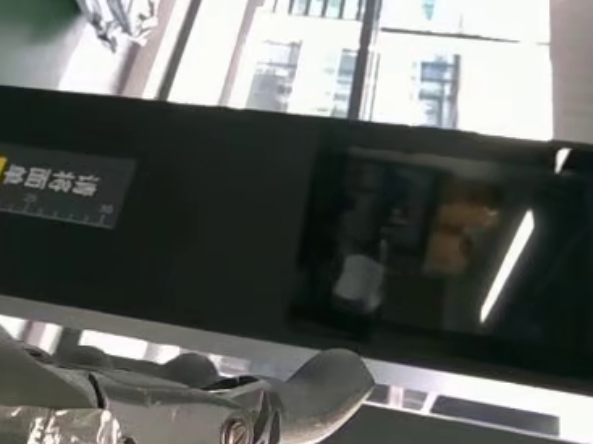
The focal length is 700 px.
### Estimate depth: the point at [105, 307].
13.9 in

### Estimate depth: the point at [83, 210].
15.1 in

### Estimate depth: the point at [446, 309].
13.9 in

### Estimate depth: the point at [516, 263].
14.4 in

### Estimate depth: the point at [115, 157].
15.8 in

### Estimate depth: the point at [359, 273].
14.2 in

